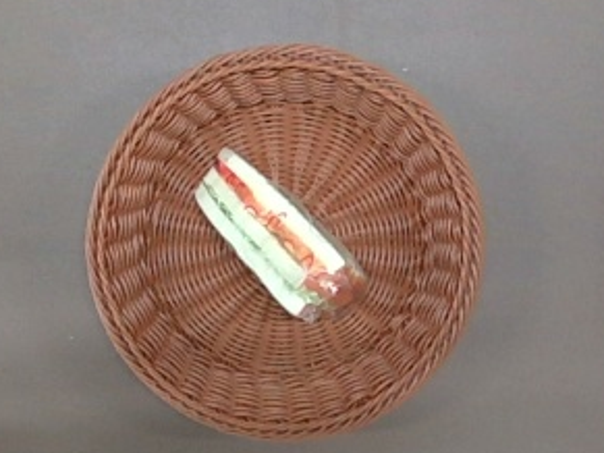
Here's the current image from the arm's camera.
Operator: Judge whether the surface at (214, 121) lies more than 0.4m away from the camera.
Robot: Yes.
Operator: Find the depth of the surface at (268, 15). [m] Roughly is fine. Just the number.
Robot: 0.61
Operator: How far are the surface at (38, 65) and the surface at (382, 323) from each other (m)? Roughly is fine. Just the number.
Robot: 0.32
